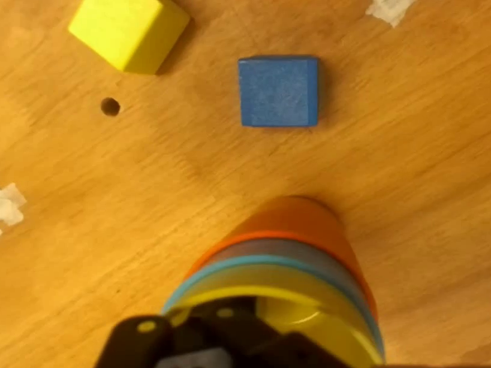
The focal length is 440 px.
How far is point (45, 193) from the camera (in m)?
0.247
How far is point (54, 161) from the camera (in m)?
0.240
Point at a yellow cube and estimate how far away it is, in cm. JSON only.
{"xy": [131, 29], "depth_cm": 18.5}
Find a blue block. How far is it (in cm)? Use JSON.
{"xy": [277, 78], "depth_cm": 18.7}
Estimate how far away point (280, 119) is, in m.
0.194
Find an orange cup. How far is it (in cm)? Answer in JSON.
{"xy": [294, 217], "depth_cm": 19.5}
